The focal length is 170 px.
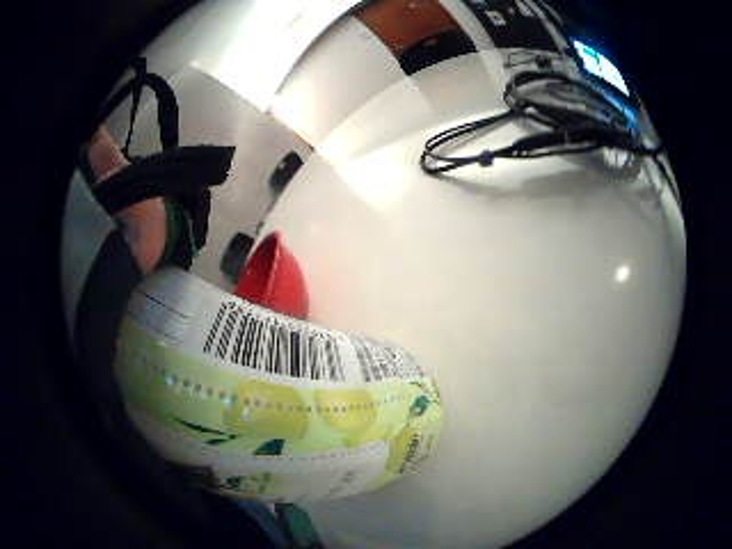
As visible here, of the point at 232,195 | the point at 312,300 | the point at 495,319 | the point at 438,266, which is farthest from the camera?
the point at 232,195

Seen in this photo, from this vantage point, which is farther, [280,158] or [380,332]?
[280,158]

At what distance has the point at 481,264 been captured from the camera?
0.284 ft

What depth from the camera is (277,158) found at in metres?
1.028

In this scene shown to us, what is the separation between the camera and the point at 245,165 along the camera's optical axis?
896 mm

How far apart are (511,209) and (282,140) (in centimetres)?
144.0

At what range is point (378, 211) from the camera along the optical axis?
0.172m

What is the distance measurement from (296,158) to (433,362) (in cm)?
146.2

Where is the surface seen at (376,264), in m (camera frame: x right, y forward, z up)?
(0.004, 0.143, 0.000)

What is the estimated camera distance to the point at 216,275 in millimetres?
896

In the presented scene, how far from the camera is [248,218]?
1.029 m

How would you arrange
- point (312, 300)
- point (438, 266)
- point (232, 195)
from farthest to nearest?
point (232, 195)
point (312, 300)
point (438, 266)

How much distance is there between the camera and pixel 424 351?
0.087m

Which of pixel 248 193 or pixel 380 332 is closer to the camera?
pixel 380 332

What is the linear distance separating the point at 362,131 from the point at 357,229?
1.165 feet

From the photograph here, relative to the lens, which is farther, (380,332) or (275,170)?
(275,170)

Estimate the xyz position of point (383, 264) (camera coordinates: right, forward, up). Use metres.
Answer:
(0.009, 0.138, 0.000)

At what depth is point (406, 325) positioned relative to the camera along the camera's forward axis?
0.335ft

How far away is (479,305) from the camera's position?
79mm

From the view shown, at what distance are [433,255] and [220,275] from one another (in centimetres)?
133.0

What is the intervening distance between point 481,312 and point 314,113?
1453 millimetres

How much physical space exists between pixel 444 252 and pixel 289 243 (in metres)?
0.320

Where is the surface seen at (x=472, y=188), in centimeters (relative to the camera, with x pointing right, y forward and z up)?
(7.4, 10.9, 5.6)
